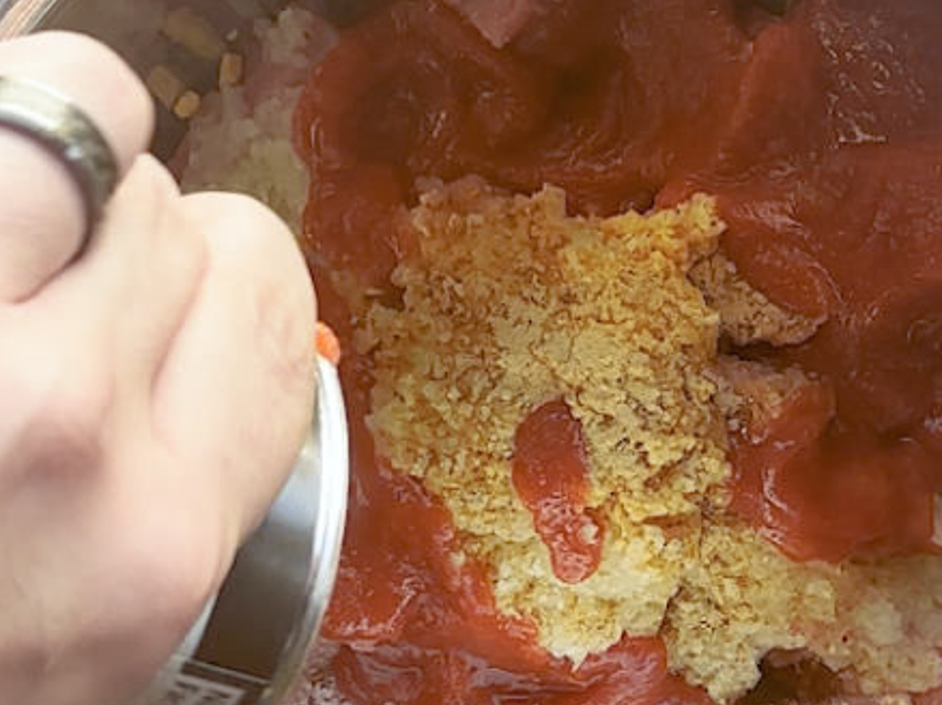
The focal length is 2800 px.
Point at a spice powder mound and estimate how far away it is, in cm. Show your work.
Location: (637, 430)
Edges: (409, 216), (867, 691)
Span in pixels = sqrt((867 - 409)^2 + (691 - 216)^2) = 660 px
Actual span: about 13.4 cm
Depth = focal length * actual span / span in pixels = 2800 * 13.4 / 660 = 56.8 cm
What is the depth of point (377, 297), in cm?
57.0
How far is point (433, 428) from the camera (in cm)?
56.9
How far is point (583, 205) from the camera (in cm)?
57.9
